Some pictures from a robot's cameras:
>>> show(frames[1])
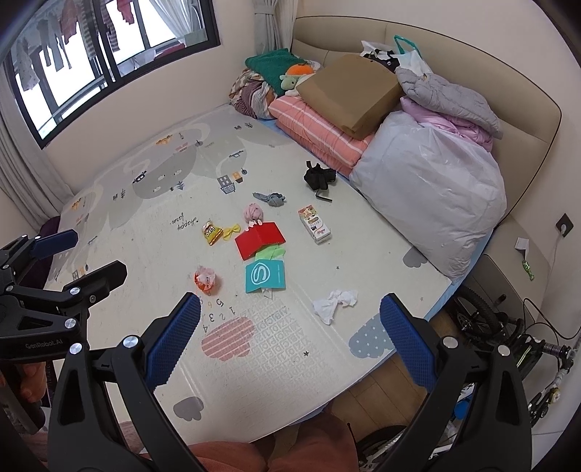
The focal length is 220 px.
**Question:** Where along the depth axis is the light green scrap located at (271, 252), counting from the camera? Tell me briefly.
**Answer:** Depth: 66.8 centimeters.

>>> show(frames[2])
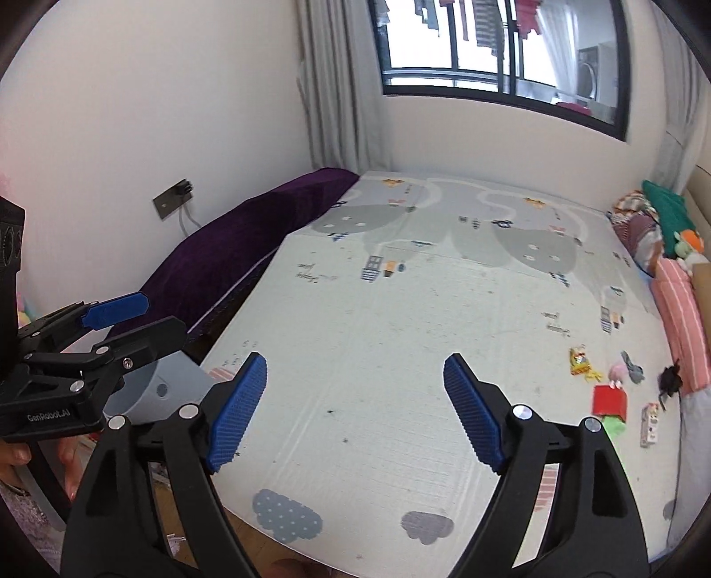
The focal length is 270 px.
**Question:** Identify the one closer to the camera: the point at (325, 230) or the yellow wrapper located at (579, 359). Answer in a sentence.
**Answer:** The yellow wrapper located at (579, 359) is closest.

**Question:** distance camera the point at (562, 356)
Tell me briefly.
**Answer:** 57.4 centimeters.

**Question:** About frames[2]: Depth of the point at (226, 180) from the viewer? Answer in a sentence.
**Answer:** It's about 106.2 centimeters away.

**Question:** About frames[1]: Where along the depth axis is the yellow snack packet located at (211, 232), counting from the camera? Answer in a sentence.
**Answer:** I'd estimate 71.5 centimeters.

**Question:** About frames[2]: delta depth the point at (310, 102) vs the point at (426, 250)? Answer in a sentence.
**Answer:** Depth difference is 41.4 centimeters.

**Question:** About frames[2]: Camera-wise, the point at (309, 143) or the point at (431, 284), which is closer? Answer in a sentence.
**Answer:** The closer one is the point at (431, 284).

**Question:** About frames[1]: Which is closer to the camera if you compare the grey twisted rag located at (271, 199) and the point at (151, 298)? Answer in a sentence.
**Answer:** It's the point at (151, 298).

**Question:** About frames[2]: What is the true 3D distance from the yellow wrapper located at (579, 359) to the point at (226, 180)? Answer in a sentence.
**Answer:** The distance is about 146.2 centimeters.

